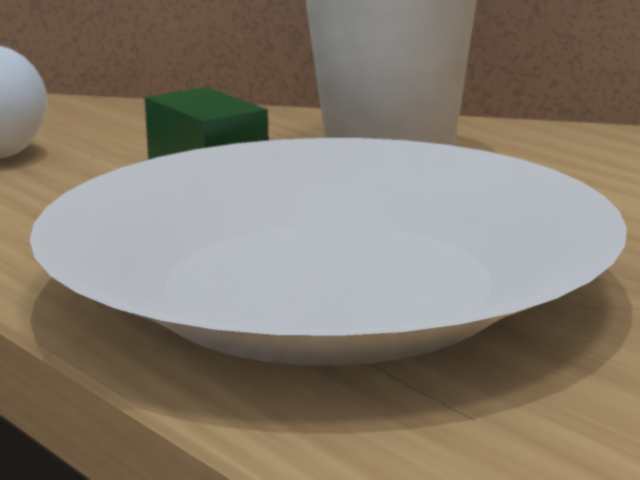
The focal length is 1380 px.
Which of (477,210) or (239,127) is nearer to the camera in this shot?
(477,210)

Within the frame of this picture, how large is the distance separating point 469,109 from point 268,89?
0.284 feet

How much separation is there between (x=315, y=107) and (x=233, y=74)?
38 millimetres

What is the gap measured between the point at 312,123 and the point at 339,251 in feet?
0.53

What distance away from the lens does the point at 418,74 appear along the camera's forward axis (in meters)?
0.47

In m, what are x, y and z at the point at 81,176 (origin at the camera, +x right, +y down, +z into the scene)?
(-0.086, -0.023, 0.499)

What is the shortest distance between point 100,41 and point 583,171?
8.92 inches

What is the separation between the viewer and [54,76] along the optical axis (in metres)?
0.61

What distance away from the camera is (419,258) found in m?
0.41

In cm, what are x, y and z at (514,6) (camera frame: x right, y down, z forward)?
(7.8, -9.3, 55.2)

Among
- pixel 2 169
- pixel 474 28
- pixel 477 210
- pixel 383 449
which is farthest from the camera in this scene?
pixel 474 28

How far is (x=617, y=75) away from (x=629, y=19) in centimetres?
2.3

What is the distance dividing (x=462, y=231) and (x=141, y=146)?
166 millimetres

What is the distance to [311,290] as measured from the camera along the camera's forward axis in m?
0.38

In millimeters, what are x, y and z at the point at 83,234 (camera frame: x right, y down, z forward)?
(-67, -2, 389)

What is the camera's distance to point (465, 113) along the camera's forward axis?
0.57 meters

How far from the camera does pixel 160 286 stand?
1.261 feet

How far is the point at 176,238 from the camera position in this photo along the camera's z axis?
16.29 inches

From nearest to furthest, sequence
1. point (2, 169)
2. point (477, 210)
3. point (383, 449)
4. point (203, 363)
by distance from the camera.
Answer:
point (383, 449), point (203, 363), point (477, 210), point (2, 169)

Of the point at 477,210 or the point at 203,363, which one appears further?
the point at 477,210

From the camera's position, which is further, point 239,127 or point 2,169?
point 2,169

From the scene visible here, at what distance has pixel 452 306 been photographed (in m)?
0.37

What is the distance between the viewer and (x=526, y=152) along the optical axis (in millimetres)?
521
